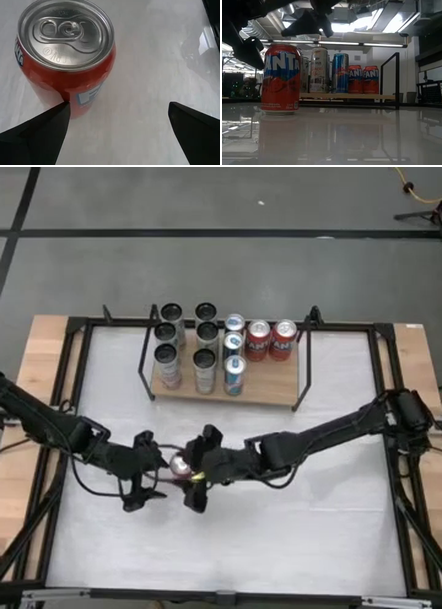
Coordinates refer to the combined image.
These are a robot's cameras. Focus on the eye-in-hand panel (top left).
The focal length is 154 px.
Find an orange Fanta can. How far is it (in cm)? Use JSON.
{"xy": [66, 56], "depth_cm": 7.8}
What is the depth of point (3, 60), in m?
0.197
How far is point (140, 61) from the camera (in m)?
0.245
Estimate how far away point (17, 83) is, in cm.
18.9
